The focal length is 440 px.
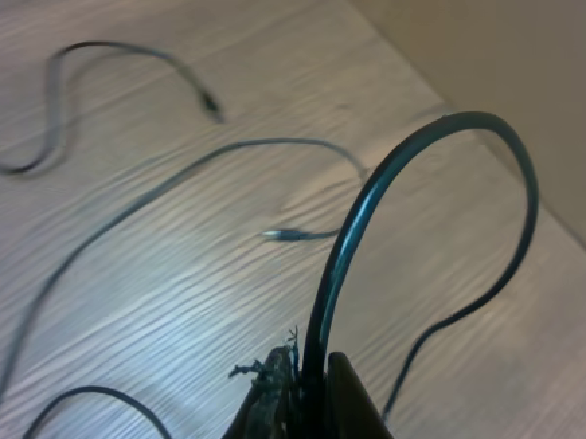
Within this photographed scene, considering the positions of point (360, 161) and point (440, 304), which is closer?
point (440, 304)

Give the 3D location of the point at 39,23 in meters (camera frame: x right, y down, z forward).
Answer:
(-0.290, -0.226, 0.513)

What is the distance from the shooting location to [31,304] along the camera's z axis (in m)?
0.404

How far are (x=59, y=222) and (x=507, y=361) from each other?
46.1cm

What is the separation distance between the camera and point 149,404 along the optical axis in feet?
1.260

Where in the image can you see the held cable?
(472,118)

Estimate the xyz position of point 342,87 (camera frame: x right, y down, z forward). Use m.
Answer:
(0.060, -0.160, 0.525)

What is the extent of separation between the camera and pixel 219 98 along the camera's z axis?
50.1cm

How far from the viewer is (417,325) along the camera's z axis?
430mm

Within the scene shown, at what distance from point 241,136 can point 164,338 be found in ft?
0.738

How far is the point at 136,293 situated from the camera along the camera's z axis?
0.416m

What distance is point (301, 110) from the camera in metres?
0.508

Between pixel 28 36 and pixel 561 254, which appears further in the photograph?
pixel 28 36

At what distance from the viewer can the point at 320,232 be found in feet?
1.492

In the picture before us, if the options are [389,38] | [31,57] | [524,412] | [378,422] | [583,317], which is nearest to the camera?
[378,422]

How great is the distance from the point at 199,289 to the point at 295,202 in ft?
0.432

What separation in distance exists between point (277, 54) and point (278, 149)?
0.439 ft

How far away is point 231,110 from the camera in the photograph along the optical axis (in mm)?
498
